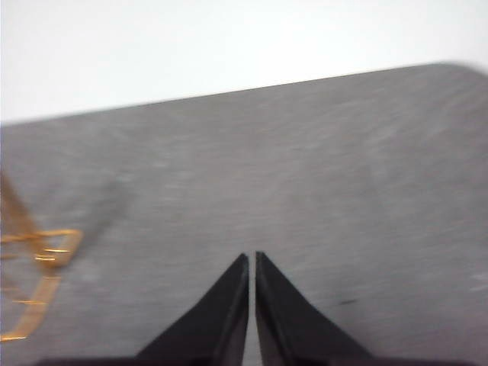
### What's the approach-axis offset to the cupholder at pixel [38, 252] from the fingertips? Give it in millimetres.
155 millimetres

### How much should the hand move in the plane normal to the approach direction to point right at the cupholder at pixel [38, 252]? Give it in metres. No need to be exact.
Left by 0.19 metres, down by 0.09 metres

